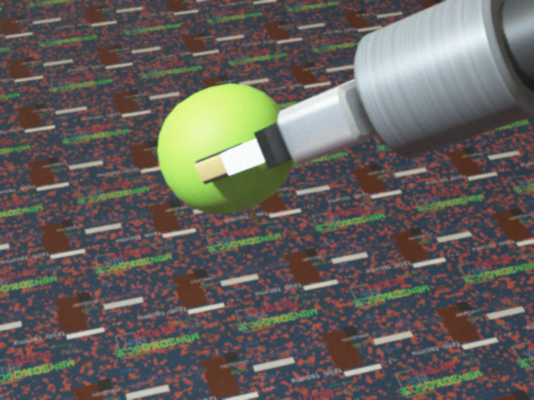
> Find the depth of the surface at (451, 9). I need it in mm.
It's roughly 470 millimetres from the lens.
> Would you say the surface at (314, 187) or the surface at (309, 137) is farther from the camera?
It would be the surface at (314, 187).
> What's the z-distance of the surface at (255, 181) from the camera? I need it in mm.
About 544 millimetres.
